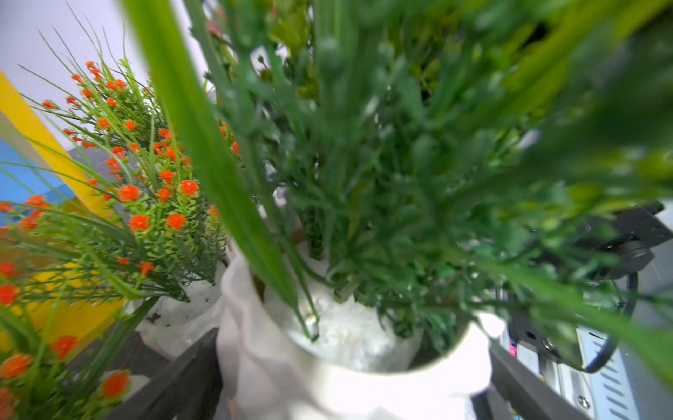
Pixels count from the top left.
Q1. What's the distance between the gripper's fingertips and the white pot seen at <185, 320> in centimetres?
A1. 15.4 cm.

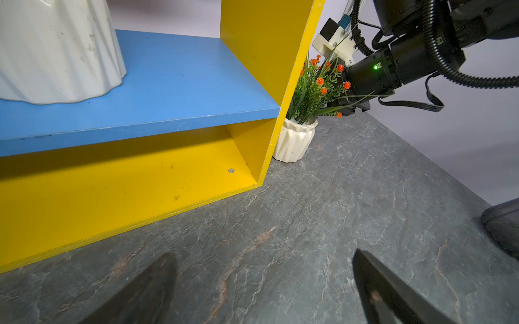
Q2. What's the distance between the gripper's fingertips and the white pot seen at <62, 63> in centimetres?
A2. 17.8 cm.

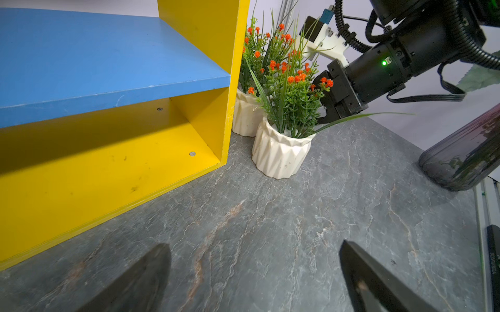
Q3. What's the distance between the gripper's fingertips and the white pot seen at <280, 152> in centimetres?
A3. 17.7 cm.

